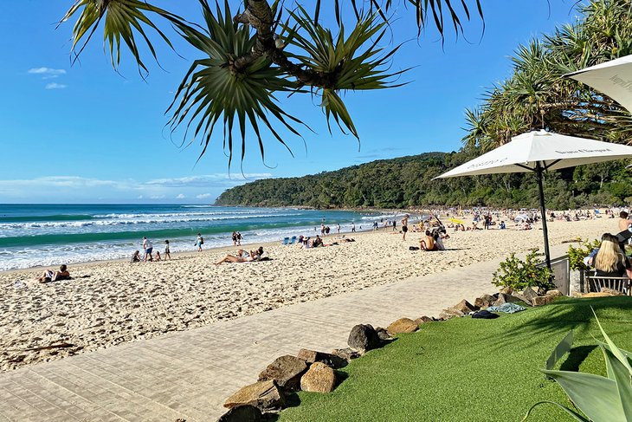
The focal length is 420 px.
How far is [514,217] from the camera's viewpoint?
4978 cm

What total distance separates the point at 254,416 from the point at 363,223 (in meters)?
59.8

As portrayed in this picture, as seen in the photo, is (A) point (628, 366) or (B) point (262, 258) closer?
(A) point (628, 366)

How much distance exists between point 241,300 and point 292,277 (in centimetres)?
340

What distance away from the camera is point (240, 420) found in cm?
299

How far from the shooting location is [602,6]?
851 cm

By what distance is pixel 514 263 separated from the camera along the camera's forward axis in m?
6.62

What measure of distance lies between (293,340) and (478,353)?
2929 millimetres

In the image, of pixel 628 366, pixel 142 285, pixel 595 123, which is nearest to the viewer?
pixel 628 366

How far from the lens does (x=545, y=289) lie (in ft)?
20.5

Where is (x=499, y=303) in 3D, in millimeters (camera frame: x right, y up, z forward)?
(2516, -1267, 5703)

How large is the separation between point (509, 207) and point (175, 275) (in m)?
75.0

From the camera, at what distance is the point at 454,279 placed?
10.3 meters

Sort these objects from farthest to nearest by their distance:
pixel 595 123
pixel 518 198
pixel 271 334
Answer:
pixel 518 198, pixel 595 123, pixel 271 334

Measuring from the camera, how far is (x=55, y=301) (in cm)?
1077

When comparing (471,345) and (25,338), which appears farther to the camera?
(25,338)

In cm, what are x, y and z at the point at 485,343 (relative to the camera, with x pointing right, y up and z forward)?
(160, -125, 394)

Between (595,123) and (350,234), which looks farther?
(350,234)

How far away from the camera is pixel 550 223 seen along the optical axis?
130 ft

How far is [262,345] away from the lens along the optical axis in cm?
576

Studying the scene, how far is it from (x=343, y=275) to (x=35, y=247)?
26.7 meters

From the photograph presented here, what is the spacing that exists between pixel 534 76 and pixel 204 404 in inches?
366

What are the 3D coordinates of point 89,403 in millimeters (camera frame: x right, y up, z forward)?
(-2222, -1886, 4094)
